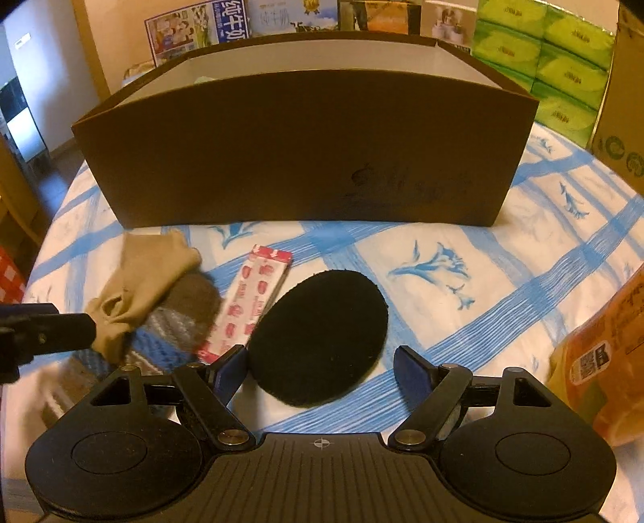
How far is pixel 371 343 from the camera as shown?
6.30 inches

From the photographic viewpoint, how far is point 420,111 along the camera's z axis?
0.495 feet

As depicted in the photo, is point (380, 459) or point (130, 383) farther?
point (130, 383)

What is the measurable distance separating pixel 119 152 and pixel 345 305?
19.9 centimetres

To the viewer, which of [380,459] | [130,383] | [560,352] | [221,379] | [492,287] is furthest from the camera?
[492,287]

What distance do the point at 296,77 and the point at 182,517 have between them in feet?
0.606

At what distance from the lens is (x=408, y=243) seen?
211mm

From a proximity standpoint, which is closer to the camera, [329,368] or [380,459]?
[380,459]

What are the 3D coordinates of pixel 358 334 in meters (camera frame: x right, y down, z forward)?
(0.020, 0.031, 0.162)

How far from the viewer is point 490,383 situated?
0.290ft

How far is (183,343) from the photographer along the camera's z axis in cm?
15.3

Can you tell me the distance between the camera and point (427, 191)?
19.9 cm

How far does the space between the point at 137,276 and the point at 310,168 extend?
5.17 inches

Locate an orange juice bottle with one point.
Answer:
[599,361]

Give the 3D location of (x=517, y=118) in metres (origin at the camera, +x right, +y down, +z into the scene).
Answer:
(0.125, -0.101, 0.142)

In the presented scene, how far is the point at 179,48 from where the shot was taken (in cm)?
55.8

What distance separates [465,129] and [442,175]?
0.038 metres

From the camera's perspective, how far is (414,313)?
176 millimetres
